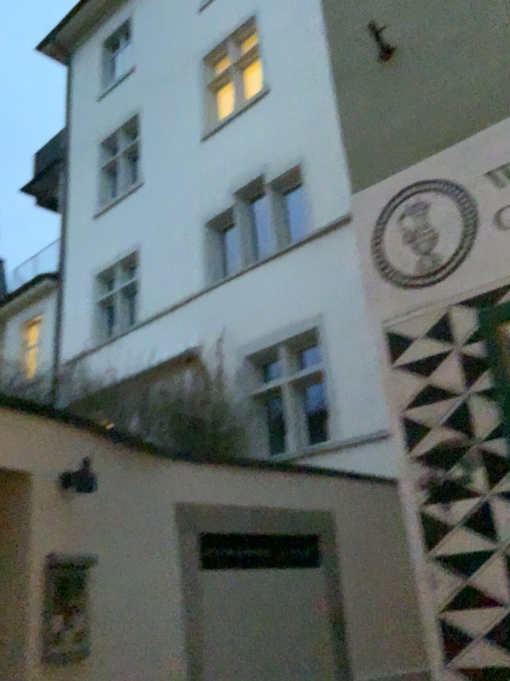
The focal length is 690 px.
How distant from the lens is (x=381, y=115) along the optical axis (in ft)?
15.3

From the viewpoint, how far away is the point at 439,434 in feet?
12.8

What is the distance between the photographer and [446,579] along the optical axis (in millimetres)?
3720

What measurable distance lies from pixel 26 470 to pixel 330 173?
9.23 ft

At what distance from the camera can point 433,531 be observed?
12.6 feet

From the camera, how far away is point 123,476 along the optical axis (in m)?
4.96

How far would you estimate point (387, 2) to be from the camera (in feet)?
15.4

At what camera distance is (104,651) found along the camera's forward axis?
436 cm

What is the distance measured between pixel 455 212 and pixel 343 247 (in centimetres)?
95

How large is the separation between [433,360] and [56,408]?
7.90 ft

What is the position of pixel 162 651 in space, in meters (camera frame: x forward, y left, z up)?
(4.95, 0.65, -2.16)

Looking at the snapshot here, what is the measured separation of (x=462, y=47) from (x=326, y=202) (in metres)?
1.32

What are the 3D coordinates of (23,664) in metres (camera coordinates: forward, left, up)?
(3.97, 1.30, -1.81)

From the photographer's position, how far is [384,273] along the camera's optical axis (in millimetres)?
4422

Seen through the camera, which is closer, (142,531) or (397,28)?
(397,28)

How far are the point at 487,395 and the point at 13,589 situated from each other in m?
2.92

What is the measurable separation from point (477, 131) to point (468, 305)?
42.8 inches

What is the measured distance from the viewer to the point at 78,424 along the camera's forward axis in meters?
4.62

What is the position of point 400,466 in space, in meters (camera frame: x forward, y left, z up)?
(4.00, -0.83, -0.72)
